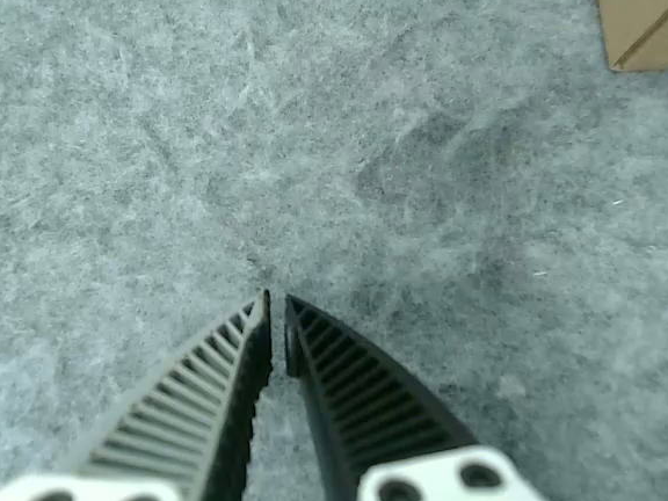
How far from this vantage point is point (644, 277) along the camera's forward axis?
0.162m

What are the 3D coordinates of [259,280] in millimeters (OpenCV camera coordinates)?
(-24, 9, 166)

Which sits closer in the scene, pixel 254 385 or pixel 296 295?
pixel 254 385

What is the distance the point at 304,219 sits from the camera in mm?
170

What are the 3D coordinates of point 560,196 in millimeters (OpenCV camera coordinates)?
(72, -17, 168)

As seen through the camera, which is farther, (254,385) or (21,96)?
(21,96)

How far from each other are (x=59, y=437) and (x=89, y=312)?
0.038m

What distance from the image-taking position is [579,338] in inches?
6.28

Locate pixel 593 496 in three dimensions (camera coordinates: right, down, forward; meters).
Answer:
(0.075, 0.072, 0.153)

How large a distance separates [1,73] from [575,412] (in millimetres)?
218

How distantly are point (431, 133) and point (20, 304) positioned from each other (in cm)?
14.3

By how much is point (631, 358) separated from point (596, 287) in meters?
0.023

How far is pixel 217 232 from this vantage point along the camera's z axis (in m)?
0.169

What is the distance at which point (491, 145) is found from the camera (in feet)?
0.562

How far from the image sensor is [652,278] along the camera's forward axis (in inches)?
6.39

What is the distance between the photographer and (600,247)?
0.540ft

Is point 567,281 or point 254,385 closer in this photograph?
point 254,385

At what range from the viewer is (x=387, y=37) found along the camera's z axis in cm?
18.1

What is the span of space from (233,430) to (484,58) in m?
0.145

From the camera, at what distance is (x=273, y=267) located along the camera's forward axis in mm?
166
